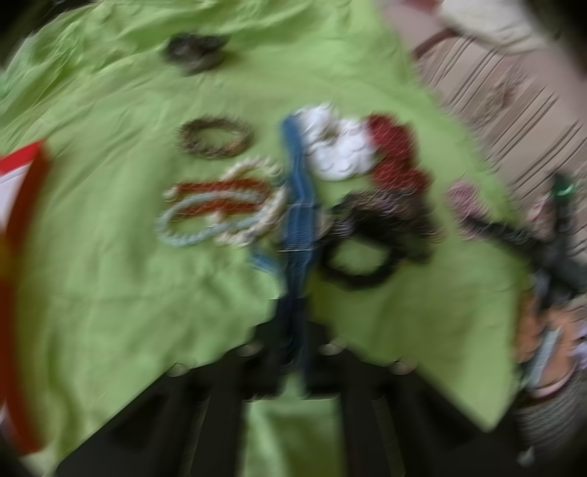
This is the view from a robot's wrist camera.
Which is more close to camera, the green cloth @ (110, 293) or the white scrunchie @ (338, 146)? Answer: green cloth
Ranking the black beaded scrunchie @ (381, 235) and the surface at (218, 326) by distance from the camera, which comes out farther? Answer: black beaded scrunchie @ (381, 235)
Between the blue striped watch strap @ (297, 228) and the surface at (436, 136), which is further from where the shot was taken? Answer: surface at (436, 136)
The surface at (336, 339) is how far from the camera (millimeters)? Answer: 124
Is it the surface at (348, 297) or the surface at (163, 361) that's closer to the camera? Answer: surface at (163, 361)
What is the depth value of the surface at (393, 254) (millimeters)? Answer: 145
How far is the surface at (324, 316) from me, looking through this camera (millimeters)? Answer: 132
